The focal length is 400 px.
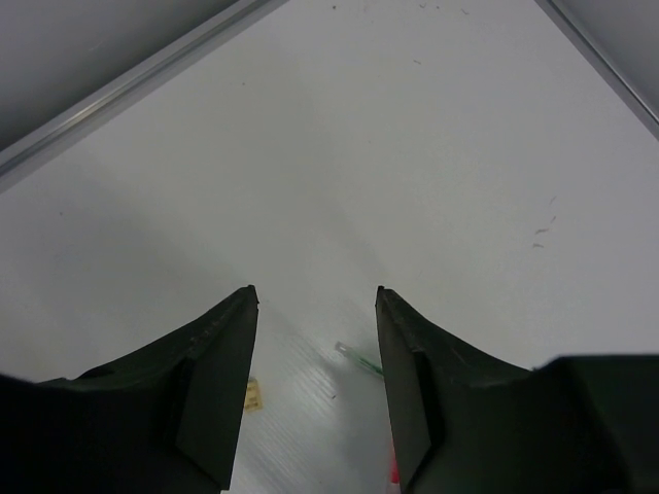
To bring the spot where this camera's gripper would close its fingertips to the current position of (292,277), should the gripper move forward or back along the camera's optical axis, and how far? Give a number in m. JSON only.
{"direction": "forward", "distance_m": 0.202}

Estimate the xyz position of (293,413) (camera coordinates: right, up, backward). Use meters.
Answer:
(-0.032, -0.137, -0.331)

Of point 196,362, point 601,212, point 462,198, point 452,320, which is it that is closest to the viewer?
point 196,362

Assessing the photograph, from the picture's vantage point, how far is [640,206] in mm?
461

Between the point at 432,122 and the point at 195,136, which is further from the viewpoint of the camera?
the point at 432,122

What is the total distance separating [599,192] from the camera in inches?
17.69

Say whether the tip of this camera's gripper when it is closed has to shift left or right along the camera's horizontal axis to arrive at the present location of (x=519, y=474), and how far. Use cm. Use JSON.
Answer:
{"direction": "right", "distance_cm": 3.0}

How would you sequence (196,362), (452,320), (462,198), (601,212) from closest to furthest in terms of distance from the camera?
(196,362)
(452,320)
(462,198)
(601,212)

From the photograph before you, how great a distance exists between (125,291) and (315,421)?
18.7cm

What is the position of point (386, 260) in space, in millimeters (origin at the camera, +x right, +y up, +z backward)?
(49, -12, -374)

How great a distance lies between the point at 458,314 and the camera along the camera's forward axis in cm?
38.2

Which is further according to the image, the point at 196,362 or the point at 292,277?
the point at 292,277

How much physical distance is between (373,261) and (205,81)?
0.224 m

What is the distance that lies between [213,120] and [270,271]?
0.144 m

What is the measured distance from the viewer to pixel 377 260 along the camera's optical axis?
372mm

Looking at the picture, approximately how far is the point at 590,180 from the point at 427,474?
1.546 feet

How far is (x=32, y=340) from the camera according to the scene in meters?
0.297

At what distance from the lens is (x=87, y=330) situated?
12.08 inches

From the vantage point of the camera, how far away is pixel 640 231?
454mm

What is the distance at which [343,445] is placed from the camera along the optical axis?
33.6 centimetres

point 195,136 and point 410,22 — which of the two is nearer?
point 195,136

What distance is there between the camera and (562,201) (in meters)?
0.435

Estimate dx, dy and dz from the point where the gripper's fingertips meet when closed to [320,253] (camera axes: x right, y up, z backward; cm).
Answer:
(-0.5, 1.3, -21.2)

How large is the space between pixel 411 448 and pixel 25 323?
320 millimetres

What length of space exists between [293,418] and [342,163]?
0.754 feet

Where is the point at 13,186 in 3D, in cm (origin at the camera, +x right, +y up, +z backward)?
(-25.1, 4.8, -31.4)

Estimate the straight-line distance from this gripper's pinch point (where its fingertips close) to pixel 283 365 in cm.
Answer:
20.6
